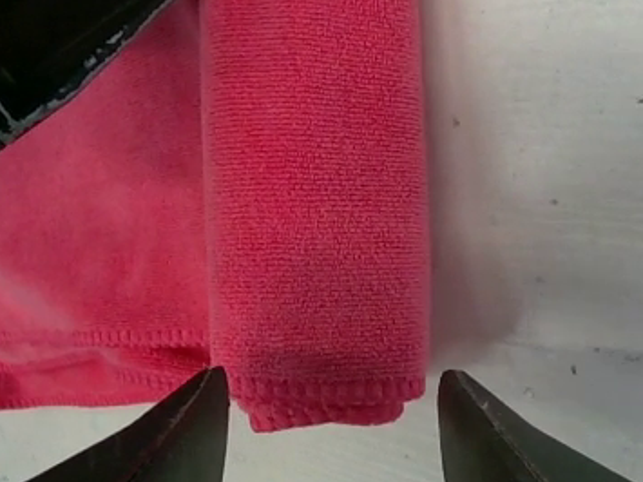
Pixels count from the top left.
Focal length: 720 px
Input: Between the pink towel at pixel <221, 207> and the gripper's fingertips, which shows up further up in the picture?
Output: the pink towel at pixel <221, 207>
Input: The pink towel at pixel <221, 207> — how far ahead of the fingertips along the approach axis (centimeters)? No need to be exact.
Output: 4
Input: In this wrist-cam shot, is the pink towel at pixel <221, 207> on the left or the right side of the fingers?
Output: left
